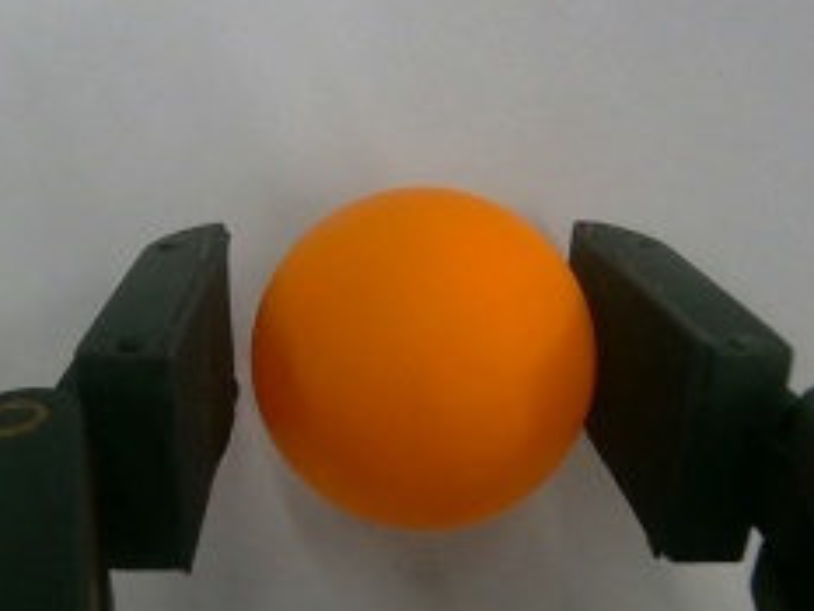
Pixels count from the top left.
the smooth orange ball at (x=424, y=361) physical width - 3.7 cm
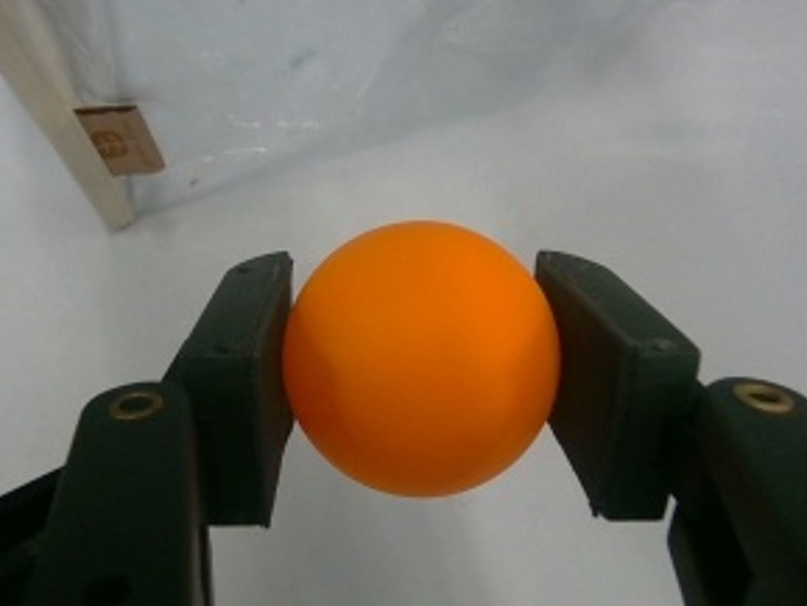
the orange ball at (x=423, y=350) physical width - 4.1 cm
